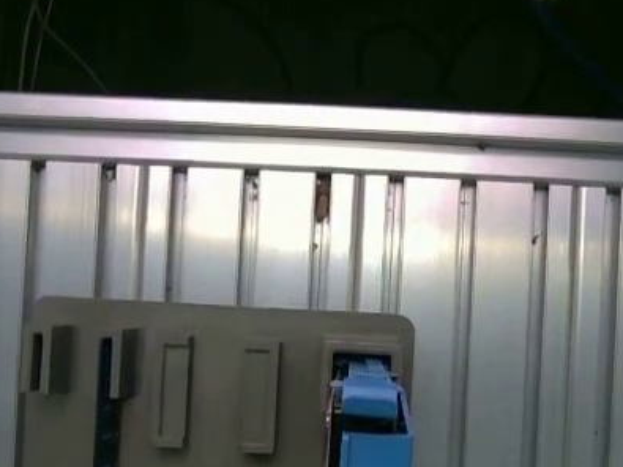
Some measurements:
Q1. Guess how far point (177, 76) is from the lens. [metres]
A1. Looking through the camera, point (177, 76) is about 1.238 metres away.

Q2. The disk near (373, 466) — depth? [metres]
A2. The disk near (373, 466) appears at a camera distance of 0.177 metres.

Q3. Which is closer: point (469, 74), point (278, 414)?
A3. Of point (469, 74) and point (278, 414), the shallower in depth is point (278, 414).

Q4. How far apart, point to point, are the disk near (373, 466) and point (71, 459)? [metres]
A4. Taking depth into account, the disk near (373, 466) and point (71, 459) are 0.223 metres apart.

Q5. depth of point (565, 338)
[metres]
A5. From where the picture was taken, point (565, 338) is about 0.334 metres away.

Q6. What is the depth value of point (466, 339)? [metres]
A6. The camera's distance to point (466, 339) comes out to 0.338 metres.

